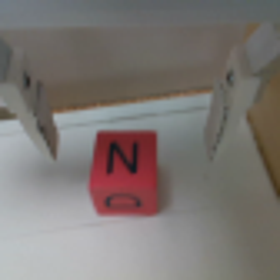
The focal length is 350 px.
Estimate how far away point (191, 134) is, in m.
0.251
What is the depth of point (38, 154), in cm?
24.8
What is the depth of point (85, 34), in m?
0.320
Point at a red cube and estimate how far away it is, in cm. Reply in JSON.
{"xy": [121, 171], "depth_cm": 19.3}
